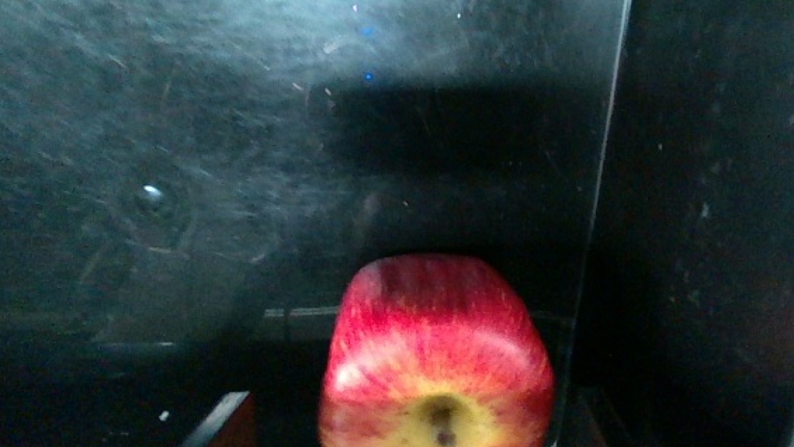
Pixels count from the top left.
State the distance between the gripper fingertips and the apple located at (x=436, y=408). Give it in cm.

2 cm

